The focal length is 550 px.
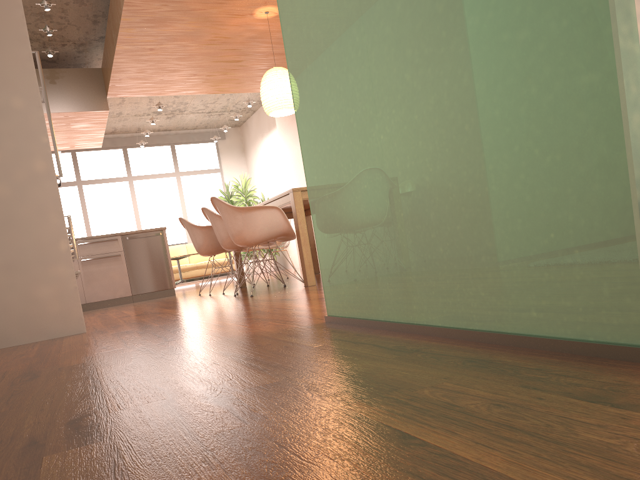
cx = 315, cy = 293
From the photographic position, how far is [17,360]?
2.55 metres

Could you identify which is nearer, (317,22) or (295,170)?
(317,22)

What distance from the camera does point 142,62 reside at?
21.4 feet

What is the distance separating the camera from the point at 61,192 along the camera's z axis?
11.3 m

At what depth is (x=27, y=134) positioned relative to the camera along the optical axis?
11.2 ft

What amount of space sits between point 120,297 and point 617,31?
6726mm

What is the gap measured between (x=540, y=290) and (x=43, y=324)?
10.4 ft

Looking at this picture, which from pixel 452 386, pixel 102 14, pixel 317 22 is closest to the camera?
pixel 452 386

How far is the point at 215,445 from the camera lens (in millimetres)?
883

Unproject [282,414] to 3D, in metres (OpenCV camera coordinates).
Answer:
(-0.06, 0.22, 1.00)

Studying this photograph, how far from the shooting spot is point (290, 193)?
14.9 feet

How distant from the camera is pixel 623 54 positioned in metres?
3.96

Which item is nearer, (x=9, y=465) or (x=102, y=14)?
(x=9, y=465)

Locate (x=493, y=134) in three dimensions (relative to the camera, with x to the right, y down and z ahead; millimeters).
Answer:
(383, -343, 1190)

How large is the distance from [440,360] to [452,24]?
0.76m

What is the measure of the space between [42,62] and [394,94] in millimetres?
7656

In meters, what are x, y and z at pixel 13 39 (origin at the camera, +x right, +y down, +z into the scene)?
(-1.85, -1.56, 3.37)

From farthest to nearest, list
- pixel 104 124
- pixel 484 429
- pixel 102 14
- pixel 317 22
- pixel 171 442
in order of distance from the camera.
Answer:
pixel 104 124, pixel 102 14, pixel 317 22, pixel 171 442, pixel 484 429

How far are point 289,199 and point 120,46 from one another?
2.99m

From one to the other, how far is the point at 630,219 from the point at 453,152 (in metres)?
0.48

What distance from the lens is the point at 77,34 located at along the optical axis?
6856mm

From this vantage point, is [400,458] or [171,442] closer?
[400,458]

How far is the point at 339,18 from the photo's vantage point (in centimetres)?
167
